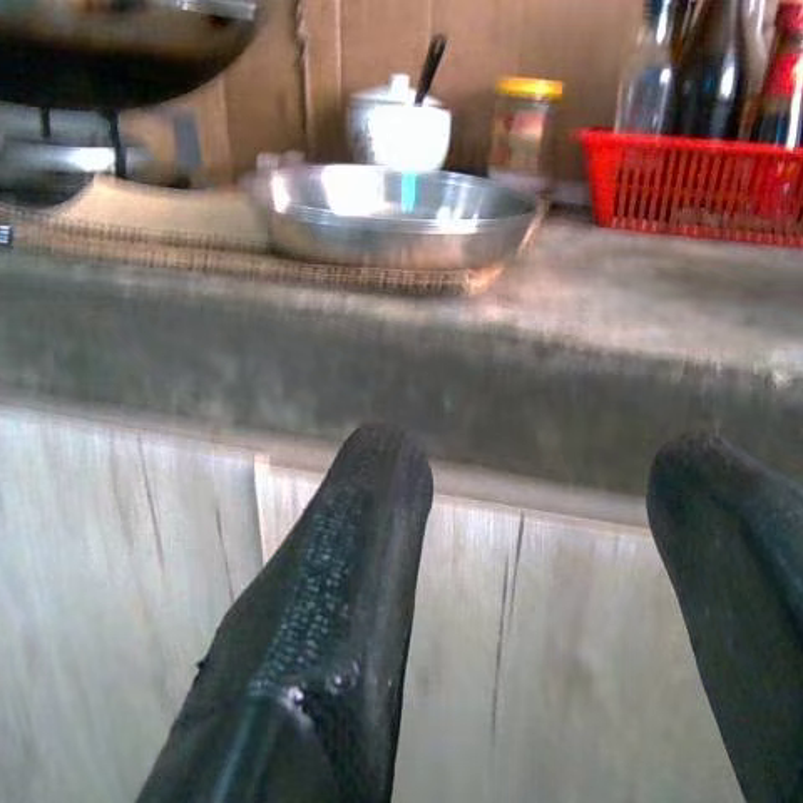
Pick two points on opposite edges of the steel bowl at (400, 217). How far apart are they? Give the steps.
Actual size ≈ 15.0 cm
Endpoints: (261, 208), (528, 226)
Size in the image = sqrt((528 - 261)^2 + (226 - 208)^2) = 268 px
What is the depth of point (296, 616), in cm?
6.0
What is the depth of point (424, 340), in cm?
33.2
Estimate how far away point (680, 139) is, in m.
0.573
